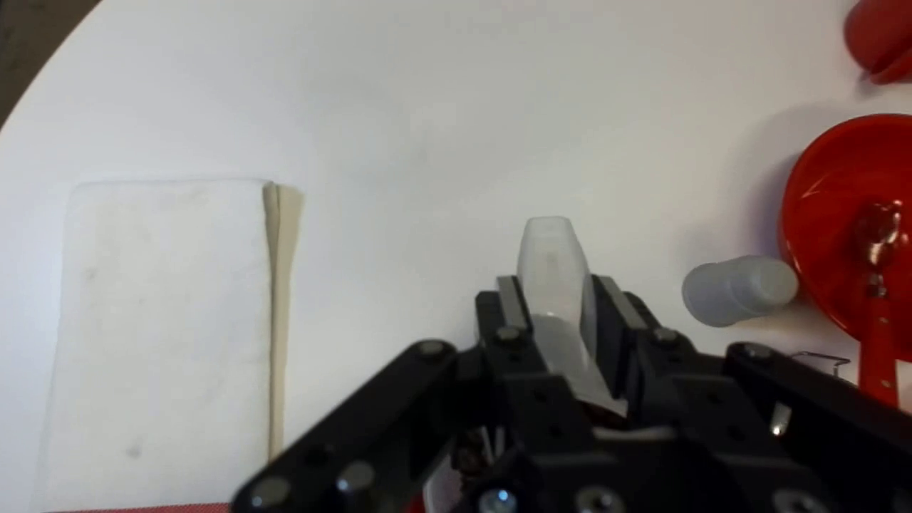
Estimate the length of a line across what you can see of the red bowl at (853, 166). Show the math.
True span: about 13.1 cm
Edges: (845, 122), (845, 330)
Span in the image = 330 - 122 = 208 px
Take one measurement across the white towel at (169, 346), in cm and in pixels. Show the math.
True span: about 14.4 cm
Edges: (57, 344), (270, 348)
Span in the image = sqrt((270 - 57)^2 + (348 - 344)^2) = 213 px
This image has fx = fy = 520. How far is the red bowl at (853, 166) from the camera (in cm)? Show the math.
Depth = focal length * true span / span in the image = 520 * 13.1 / 208 = 32.8 cm
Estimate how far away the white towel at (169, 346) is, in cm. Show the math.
Depth = focal length * true span / span in the image = 520 * 14.4 / 213 = 35.2 cm
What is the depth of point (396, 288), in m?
0.373
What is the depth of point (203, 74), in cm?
40.3
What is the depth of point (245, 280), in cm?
36.4
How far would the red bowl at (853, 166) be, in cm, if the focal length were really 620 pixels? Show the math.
Depth = focal length * true span / span in the image = 620 * 13.1 / 208 = 39.0 cm
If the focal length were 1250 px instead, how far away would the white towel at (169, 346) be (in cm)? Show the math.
Depth = focal length * true span / span in the image = 1250 * 14.4 / 213 = 84.5 cm
